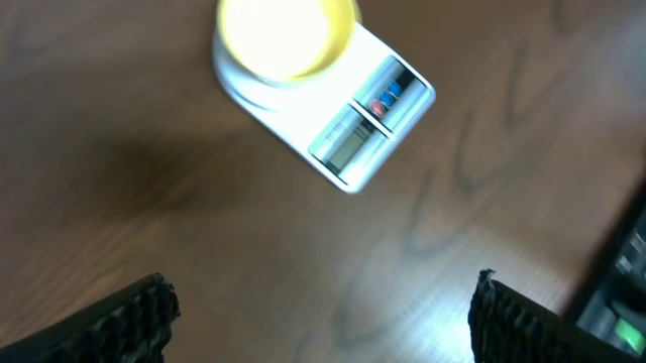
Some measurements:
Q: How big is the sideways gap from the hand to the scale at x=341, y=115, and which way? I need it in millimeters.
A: Right by 17 millimeters
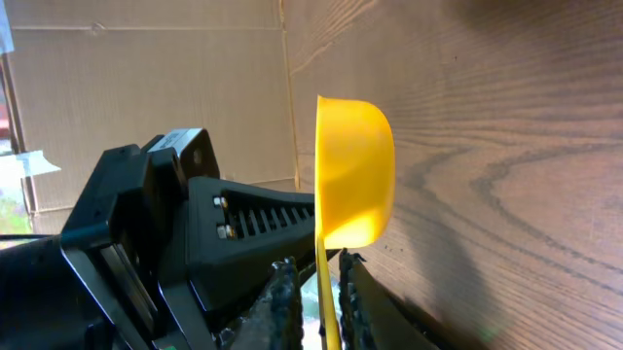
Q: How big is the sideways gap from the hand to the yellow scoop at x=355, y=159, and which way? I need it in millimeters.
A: Right by 16 millimeters
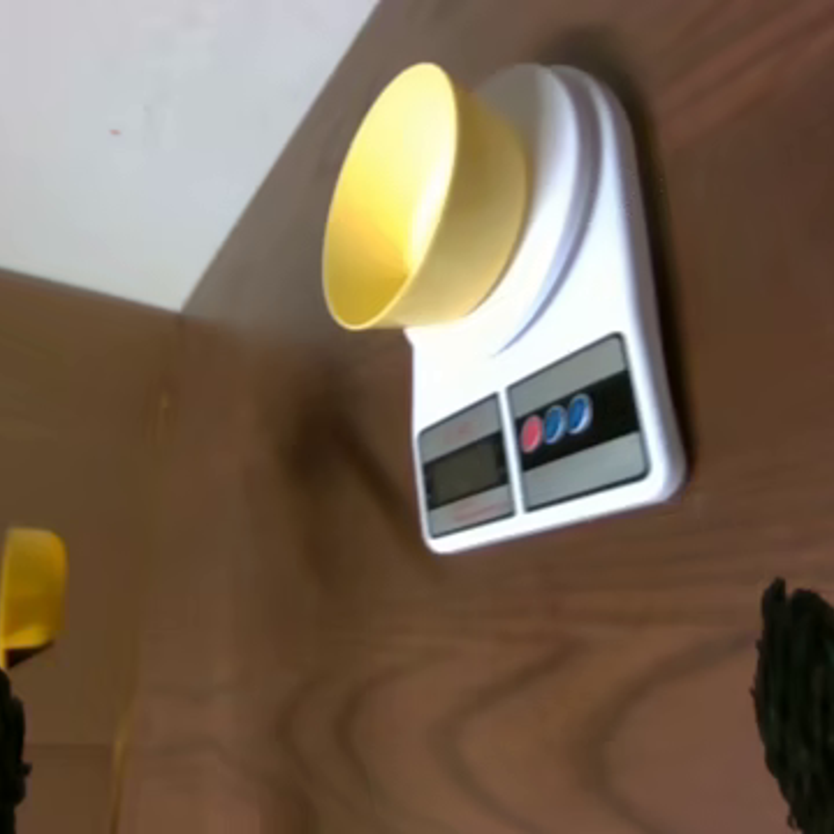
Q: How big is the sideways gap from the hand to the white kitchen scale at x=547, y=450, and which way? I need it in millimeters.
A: Right by 75 millimeters
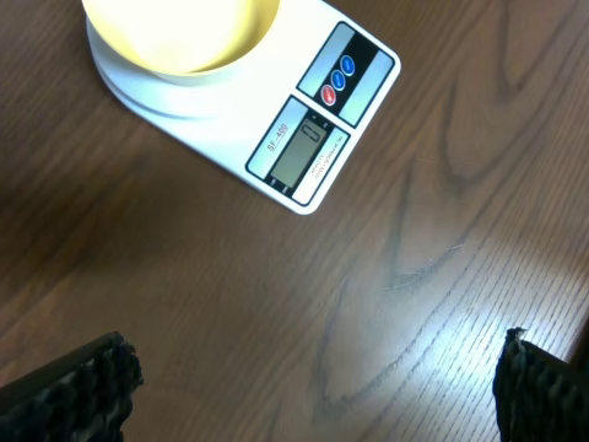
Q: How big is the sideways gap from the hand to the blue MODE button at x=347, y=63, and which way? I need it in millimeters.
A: Right by 23 millimeters
